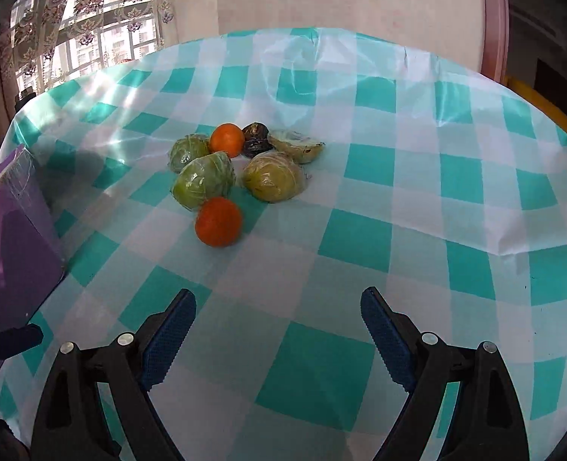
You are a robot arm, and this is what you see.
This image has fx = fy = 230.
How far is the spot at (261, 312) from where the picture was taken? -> I'd estimate 141 mm.
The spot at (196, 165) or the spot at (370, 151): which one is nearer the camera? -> The spot at (196, 165) sits closer.
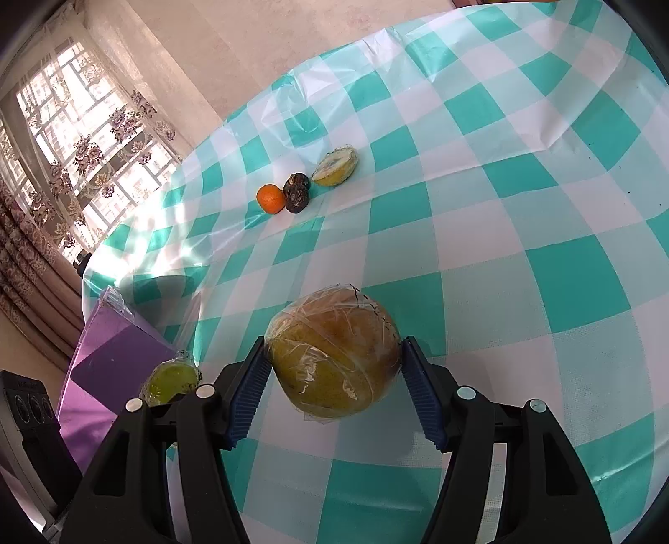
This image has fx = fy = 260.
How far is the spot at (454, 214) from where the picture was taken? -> I'd estimate 175 mm.
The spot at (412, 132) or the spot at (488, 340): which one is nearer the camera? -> The spot at (488, 340) sits closer.
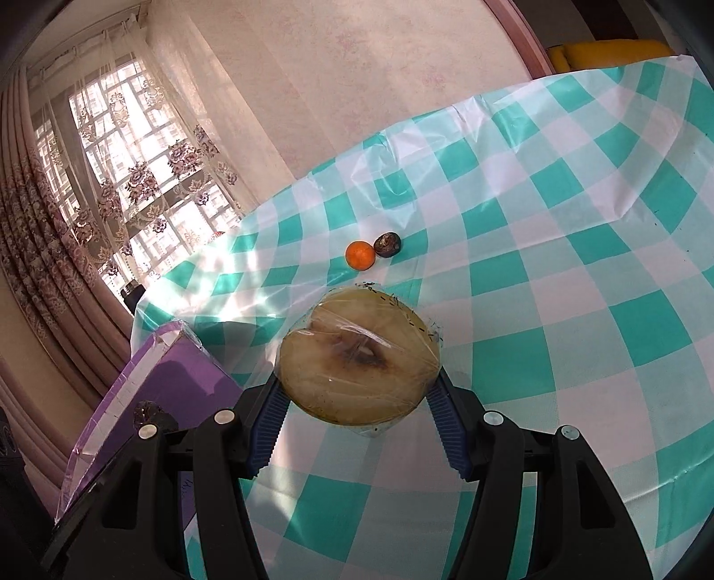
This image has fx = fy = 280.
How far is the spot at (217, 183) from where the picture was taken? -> I'd estimate 1088 mm.
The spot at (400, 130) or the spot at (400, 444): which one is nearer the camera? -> The spot at (400, 444) sits closer.
